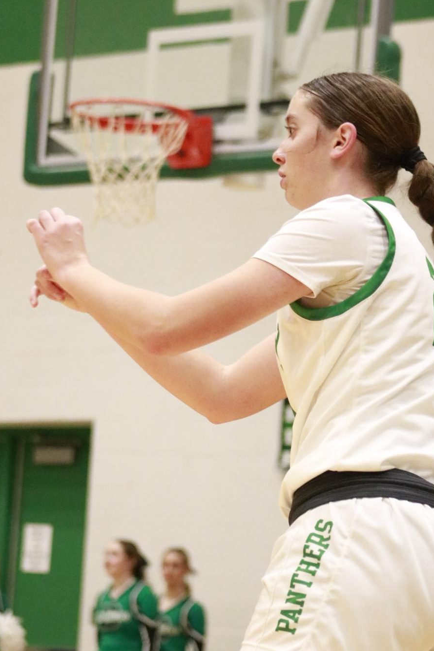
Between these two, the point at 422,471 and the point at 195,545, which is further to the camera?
the point at 195,545

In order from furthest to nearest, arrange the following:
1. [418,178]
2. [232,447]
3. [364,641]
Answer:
[232,447], [418,178], [364,641]

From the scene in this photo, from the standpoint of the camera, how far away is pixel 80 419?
18.8 m

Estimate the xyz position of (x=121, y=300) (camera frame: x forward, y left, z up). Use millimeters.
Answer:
(3901, 158, 41)

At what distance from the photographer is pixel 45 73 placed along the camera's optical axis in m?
13.1

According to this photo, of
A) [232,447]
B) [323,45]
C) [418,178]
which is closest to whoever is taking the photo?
[418,178]

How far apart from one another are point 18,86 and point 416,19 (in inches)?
165

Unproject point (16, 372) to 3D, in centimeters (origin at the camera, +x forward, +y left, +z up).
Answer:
(1932, 164, -39)

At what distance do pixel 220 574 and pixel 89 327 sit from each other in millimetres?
2571

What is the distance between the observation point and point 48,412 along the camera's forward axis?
19.0m

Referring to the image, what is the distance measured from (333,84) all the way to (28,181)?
27.3ft

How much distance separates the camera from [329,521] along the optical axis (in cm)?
359

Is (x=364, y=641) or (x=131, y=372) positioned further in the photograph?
(x=131, y=372)

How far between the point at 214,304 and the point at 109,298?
10.1 inches

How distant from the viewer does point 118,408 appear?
18559 mm

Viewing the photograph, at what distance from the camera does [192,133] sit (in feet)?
40.7

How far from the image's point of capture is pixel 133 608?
16.5m

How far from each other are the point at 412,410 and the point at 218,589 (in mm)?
13886

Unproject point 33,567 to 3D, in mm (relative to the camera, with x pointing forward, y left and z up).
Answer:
(19348, 1505, -1985)

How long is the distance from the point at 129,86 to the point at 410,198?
355 inches

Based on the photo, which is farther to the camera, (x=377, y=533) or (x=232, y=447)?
(x=232, y=447)

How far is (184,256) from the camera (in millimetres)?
18409

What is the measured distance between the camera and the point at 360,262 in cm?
378
